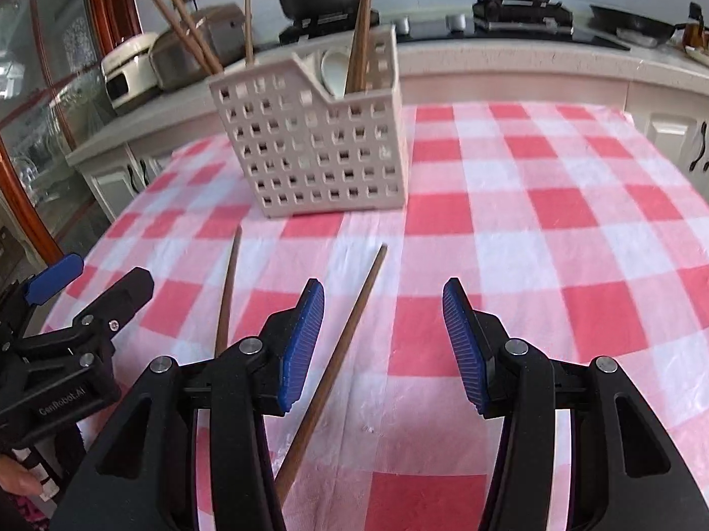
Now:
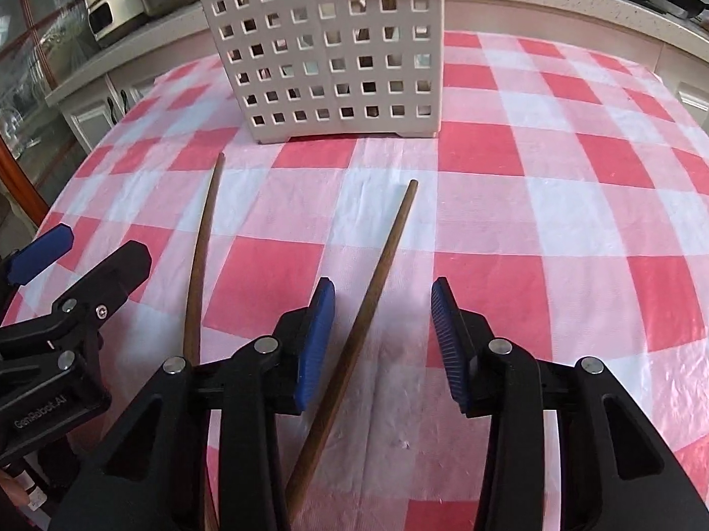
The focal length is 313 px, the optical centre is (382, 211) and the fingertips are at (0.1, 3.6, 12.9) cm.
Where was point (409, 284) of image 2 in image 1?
[377, 320]
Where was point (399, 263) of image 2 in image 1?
[370, 306]
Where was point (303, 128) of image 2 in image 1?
[302, 207]
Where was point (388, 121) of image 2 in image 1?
[365, 200]
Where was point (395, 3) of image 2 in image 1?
[360, 110]
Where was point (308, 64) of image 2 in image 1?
[301, 159]
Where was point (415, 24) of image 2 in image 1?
[377, 125]
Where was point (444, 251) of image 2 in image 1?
[404, 295]
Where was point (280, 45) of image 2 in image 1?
[280, 145]
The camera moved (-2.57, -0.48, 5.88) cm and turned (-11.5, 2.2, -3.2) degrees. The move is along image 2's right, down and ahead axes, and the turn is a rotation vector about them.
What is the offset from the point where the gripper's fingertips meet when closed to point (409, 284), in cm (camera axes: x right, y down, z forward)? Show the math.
Same point in image 1: (377, 320)
Lens distortion: small
Without the rotation = (377, 320) rotated by (11.5, -2.2, 3.2) degrees = (361, 253)
Shift in x = 361 - 409 = -48 px
Pixels from centre = 361 - 382 = -21 px
Depth = (focal length * move right - pixels from centre * move ahead) / shift = (313 * (-2.57) - (-21) * 5.88) / (-48) = (-804.41 - (-123.48)) / (-48) = -680.93 / (-48) = 14.2 cm
Right of the camera = (x - centre x) * depth / focal length = (409 - 382) * 14.2 / 313 = 1.2 cm
Down from the camera = (y - centre y) * depth / focal length = (284 - 211) * 14.2 / 313 = 3.3 cm
From the fingertips = (right, down, depth) - fingertips = (1.2, 3.3, 14.2) - (0.1, 3.6, 12.9) = (1.1, -0.3, 1.3) cm
Would the fingertips close on that exact spot? maybe
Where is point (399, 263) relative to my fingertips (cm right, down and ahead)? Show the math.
Same point in image 1: (370, 306)
Lens distortion: small
Without the rotation = (370, 306) rotated by (11.5, -2.2, 3.2) degrees = (355, 240)
Shift in x = 355 - 399 = -44 px
Pixels from centre = 355 - 382 = -27 px
Depth = (focal length * move right - pixels from centre * move ahead) / shift = (313 * (-2.57) - (-27) * 5.88) / (-44) = (-804.41 - (-158.76)) / (-44) = -645.65 / (-44) = 14.7 cm
Right of the camera = (x - centre x) * depth / focal length = (399 - 382) * 14.7 / 313 = 0.8 cm
Down from the camera = (y - centre y) * depth / focal length = (263 - 211) * 14.7 / 313 = 2.4 cm
From the fingertips = (right, down, depth) - fingertips = (0.8, 2.4, 14.7) - (0.1, 3.6, 12.9) = (0.7, -1.2, 1.8) cm
Would the fingertips close on that exact spot? no
